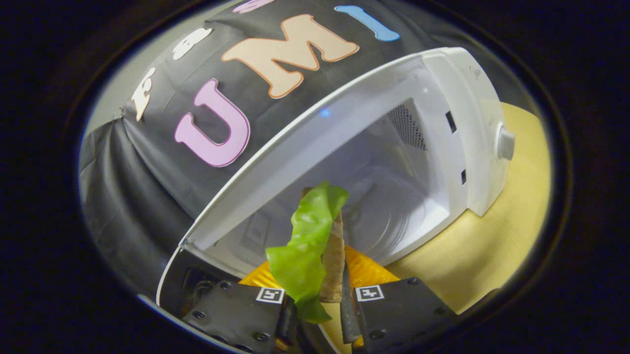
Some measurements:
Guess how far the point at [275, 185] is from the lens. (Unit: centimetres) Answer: 10.5
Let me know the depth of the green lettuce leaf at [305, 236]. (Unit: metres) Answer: 0.090
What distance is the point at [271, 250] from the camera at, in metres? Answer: 0.076
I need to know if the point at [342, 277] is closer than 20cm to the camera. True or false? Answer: True.
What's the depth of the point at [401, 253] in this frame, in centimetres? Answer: 17.4
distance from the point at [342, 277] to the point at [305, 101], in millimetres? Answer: 466
